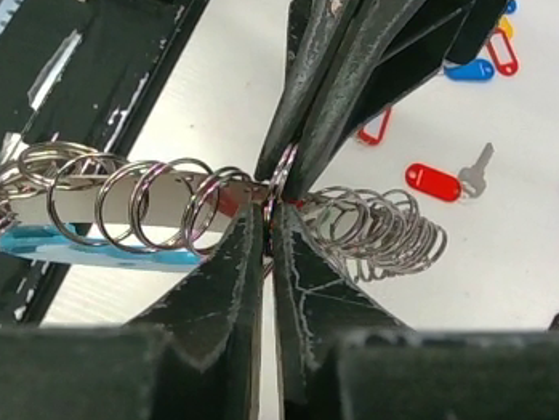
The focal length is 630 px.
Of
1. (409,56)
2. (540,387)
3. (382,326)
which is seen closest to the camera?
(540,387)

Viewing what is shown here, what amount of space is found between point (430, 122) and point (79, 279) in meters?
0.306

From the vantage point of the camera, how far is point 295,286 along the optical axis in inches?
3.77

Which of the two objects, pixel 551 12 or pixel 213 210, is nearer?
pixel 213 210

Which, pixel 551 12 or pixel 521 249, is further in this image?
pixel 551 12

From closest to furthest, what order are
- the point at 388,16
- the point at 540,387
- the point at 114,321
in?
1. the point at 540,387
2. the point at 388,16
3. the point at 114,321

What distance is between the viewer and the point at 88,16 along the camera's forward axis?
0.481 meters

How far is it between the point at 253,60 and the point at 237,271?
428 millimetres

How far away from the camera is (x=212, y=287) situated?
95 mm

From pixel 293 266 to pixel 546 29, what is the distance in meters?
0.568

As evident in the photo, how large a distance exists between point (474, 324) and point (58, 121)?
0.351m

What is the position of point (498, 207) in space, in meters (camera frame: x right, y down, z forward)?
(0.182, -0.003, 0.521)

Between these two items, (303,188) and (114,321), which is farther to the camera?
(114,321)

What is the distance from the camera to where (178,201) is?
0.148 metres

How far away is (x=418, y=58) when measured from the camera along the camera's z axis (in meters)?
0.185

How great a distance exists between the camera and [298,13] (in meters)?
0.192

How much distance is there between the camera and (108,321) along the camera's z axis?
435 mm

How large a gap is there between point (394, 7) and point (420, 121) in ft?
1.305

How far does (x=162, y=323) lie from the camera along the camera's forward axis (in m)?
0.081

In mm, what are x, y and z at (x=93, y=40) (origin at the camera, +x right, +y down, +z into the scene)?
(-146, -132, 477)

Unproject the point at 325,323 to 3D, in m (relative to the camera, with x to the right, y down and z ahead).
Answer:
(0.006, 0.014, 0.082)

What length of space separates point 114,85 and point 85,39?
1.77 inches

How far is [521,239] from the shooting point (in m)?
0.518
